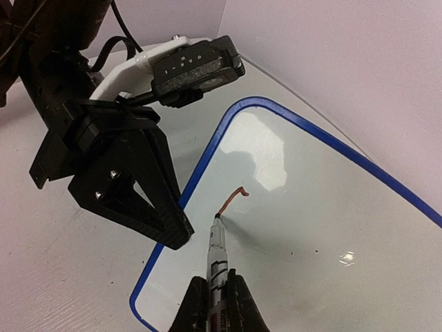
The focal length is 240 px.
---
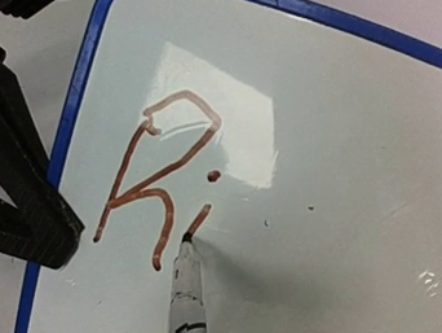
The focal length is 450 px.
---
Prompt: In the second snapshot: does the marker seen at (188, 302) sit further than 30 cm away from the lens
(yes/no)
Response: No

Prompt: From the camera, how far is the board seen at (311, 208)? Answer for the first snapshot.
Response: ~12.1 cm

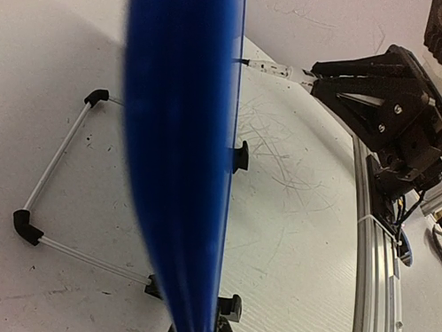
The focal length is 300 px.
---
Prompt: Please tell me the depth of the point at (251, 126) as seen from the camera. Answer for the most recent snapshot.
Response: ~40.6 cm

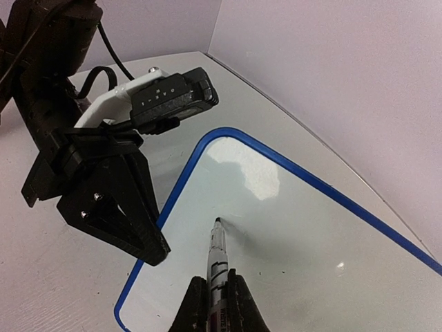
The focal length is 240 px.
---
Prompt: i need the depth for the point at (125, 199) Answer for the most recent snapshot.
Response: ~14.1 cm

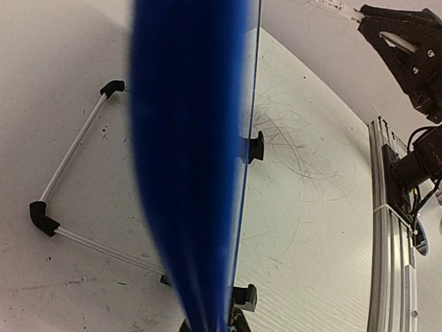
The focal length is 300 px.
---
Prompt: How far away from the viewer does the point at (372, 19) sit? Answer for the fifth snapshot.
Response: ~19.6 cm

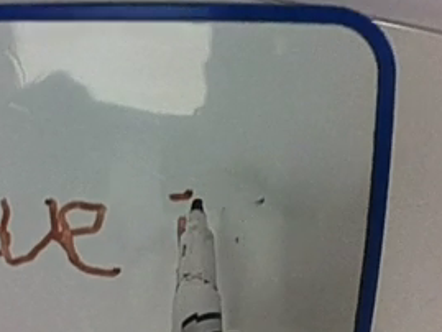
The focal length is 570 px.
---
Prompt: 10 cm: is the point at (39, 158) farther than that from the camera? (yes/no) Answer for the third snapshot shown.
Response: Yes

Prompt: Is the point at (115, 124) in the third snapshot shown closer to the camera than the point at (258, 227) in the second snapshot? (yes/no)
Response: No

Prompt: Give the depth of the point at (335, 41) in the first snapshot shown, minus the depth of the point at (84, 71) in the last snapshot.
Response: 26.9 cm

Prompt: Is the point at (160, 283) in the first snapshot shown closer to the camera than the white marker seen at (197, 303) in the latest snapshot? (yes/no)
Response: No

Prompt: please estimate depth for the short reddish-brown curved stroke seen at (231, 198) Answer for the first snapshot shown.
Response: ~13.5 cm

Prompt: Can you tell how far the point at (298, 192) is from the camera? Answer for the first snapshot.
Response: ~12.2 cm

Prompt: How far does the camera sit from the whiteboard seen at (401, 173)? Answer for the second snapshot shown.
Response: ~12.9 cm

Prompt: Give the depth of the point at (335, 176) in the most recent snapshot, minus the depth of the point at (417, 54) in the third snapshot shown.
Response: -35.7 cm

